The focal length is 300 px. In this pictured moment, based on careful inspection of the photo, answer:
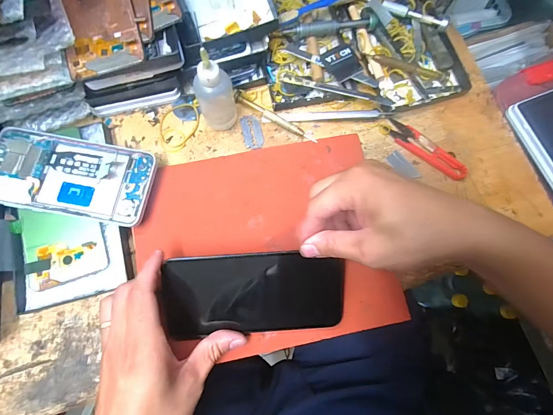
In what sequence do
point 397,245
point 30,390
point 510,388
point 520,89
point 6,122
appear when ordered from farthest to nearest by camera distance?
point 510,388 > point 520,89 > point 6,122 > point 30,390 > point 397,245

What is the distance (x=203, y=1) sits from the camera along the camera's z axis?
12.76 inches

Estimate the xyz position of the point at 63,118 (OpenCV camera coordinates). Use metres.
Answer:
(-0.224, -0.094, 0.313)

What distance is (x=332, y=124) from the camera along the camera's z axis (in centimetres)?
34.5

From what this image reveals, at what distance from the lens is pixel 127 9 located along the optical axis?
27.7 cm

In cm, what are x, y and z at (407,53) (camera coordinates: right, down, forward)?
(15.5, -18.2, 35.3)

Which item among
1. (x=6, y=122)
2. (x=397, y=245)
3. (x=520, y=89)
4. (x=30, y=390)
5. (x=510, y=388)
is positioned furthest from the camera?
(x=510, y=388)

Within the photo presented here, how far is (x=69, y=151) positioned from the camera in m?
0.300

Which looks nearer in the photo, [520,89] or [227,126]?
[227,126]

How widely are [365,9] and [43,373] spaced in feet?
1.690

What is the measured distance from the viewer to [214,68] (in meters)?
0.258

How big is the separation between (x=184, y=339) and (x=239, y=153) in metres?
0.195

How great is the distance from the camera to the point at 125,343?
0.226 meters

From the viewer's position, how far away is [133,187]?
0.981 feet

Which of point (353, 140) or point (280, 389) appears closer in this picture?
point (353, 140)

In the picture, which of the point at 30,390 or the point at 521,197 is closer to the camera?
the point at 30,390

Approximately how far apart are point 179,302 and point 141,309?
0.052 meters

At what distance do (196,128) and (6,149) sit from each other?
18.8cm

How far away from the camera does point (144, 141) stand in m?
0.333

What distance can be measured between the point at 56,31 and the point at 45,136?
106 mm

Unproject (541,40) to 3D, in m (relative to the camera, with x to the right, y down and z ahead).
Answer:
(0.421, -0.266, 0.475)

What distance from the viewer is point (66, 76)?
0.889ft

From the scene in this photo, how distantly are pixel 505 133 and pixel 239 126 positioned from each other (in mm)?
306
